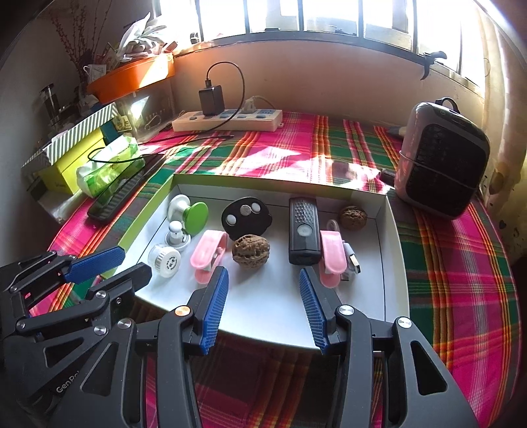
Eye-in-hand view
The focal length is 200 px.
the walnut @ <251, 249> est. width: 30 mm.
dist the small heater @ <429, 174> to the walnut @ <251, 249>: 209 mm.
the small heater depth from viewpoint: 166 mm.
depth at the walnut @ <251, 249>: 157 mm.
